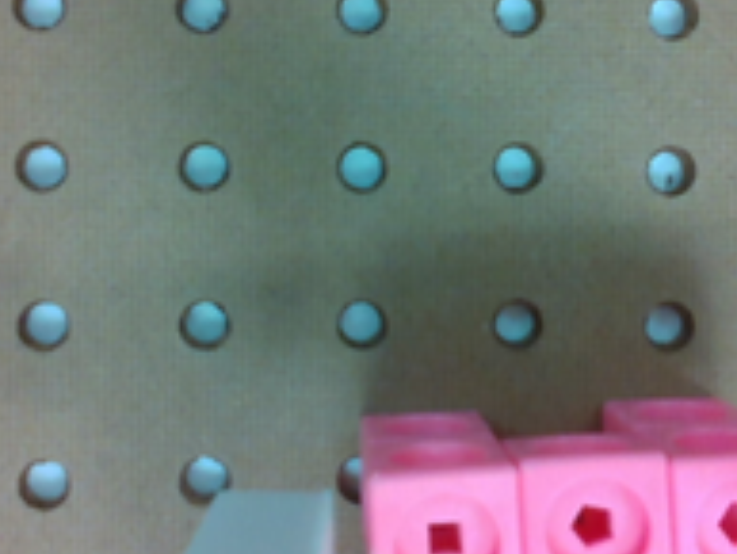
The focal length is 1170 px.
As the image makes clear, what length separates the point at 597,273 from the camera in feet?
0.627

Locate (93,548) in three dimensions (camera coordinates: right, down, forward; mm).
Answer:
(-44, 43, 192)

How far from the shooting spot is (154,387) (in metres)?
0.190

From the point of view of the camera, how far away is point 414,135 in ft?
0.618

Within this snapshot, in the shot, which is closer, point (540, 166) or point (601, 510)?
point (601, 510)

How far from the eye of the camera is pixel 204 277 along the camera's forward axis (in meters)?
0.189

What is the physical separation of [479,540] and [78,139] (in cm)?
8.9

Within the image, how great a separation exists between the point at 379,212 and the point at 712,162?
5.5 centimetres

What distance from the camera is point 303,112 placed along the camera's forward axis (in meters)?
0.188

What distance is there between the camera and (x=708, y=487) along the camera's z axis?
6.05 inches

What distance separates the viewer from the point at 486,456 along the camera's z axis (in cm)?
16.0

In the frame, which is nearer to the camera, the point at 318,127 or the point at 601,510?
the point at 601,510

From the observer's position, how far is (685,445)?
0.530ft

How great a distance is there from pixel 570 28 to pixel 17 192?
0.092 metres

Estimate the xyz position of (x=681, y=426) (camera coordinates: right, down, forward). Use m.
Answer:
(0.046, 0.022, 0.174)

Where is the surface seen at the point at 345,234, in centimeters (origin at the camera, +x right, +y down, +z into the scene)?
(-0.4, -0.7, 18.9)

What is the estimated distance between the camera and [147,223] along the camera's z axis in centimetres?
18.8

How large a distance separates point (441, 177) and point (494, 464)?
54mm

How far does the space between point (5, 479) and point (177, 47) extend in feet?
0.243

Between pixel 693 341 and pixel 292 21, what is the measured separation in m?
0.084
